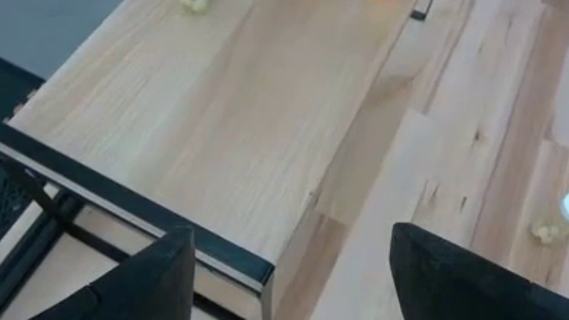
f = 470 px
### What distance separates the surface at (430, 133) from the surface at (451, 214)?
8.8 cm

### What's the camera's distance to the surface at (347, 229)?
42.8 cm

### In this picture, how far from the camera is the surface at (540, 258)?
42.6 cm

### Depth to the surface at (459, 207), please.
44.5 cm

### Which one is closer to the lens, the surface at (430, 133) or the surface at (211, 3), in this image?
the surface at (211, 3)

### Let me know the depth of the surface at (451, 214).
44.1 cm

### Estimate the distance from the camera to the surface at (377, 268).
41.2 cm

